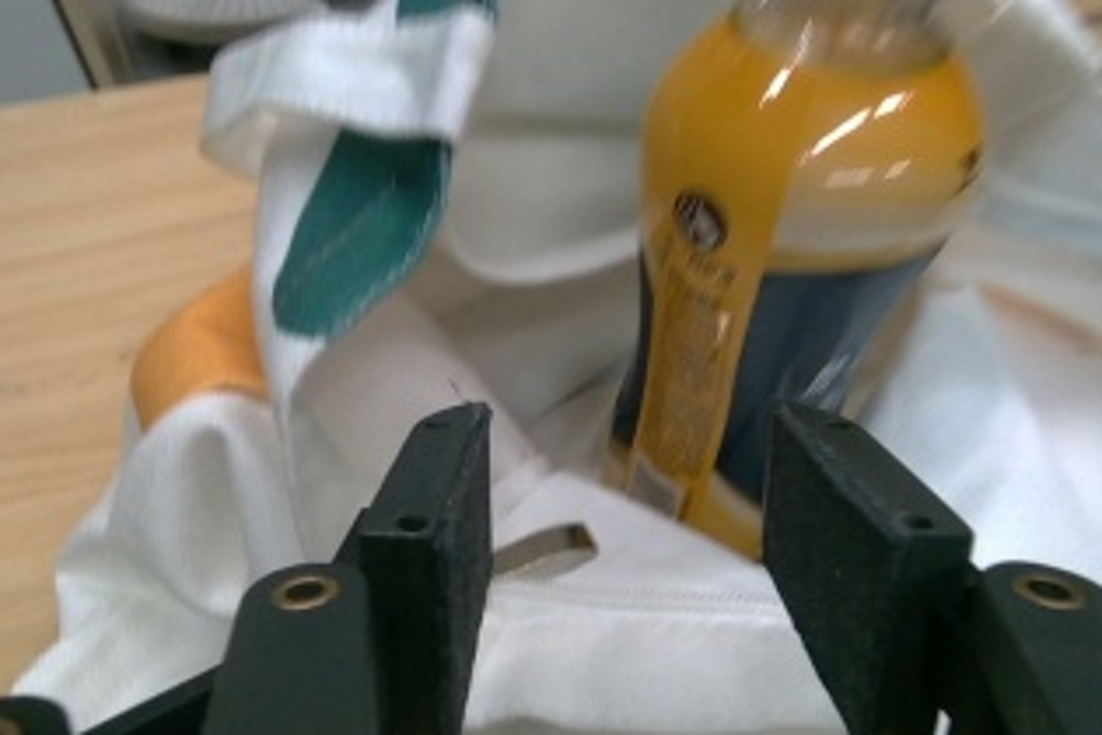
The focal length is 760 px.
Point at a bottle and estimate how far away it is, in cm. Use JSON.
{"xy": [813, 120], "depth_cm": 11.5}
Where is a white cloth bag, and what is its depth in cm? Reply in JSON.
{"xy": [1079, 386], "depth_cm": 22.7}
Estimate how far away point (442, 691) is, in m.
0.077
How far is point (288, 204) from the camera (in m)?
0.165
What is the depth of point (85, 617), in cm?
18.8
